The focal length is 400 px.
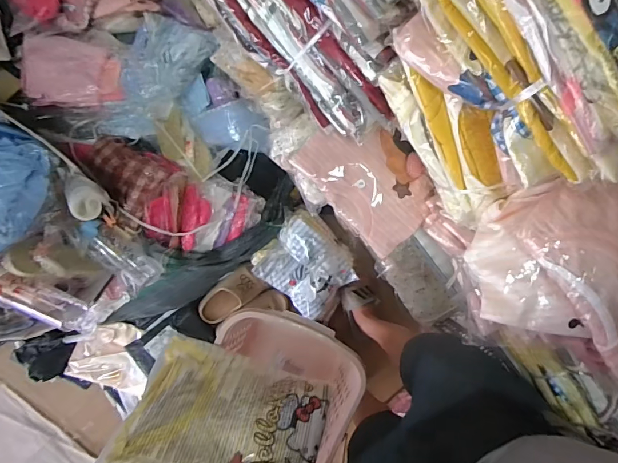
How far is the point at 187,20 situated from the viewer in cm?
107.1

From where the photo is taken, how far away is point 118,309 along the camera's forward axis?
46.08 inches

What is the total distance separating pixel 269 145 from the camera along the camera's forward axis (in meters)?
1.000

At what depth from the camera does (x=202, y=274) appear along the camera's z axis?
116.8cm

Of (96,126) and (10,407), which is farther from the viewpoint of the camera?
(10,407)

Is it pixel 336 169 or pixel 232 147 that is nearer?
pixel 336 169

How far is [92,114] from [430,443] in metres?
1.060

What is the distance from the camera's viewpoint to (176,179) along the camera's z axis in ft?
3.491

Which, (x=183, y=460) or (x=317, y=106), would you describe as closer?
(x=317, y=106)

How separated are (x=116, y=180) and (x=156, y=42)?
36.4 centimetres

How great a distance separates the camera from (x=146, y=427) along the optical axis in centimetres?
59.0

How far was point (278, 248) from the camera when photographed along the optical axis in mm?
1200

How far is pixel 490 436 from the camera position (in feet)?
1.549

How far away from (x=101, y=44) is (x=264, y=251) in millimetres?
658

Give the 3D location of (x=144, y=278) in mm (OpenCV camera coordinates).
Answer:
(-434, 127, 1093)

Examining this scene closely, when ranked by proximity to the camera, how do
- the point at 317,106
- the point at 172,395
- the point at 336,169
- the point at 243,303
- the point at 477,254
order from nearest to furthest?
the point at 477,254 < the point at 317,106 < the point at 336,169 < the point at 172,395 < the point at 243,303

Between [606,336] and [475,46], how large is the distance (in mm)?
315

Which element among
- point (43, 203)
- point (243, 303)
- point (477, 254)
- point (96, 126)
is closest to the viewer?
point (477, 254)

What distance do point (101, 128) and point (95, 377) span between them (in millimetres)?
756

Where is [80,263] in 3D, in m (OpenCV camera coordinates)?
(-0.581, 0.083, 1.065)

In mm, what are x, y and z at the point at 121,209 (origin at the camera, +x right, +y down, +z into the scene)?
(-457, -52, 1018)

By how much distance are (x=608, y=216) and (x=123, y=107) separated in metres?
1.085

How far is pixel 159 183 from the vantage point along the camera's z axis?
103.3 centimetres
